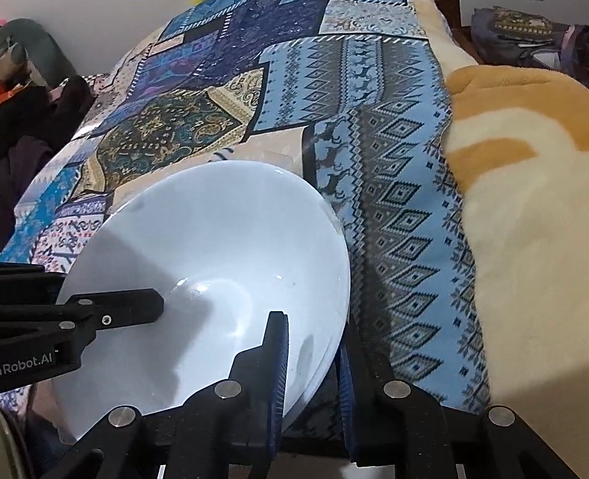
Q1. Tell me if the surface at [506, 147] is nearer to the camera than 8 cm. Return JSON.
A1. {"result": false}

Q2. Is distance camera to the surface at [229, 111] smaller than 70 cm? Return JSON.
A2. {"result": true}

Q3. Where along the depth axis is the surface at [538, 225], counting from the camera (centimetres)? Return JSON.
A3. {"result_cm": 10.8}

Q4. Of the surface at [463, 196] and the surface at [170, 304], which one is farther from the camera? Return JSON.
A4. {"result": "surface at [170, 304]"}

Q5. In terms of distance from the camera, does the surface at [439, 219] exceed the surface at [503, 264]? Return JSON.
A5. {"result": true}

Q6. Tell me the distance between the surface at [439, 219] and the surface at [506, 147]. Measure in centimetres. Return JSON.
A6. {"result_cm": 4.6}

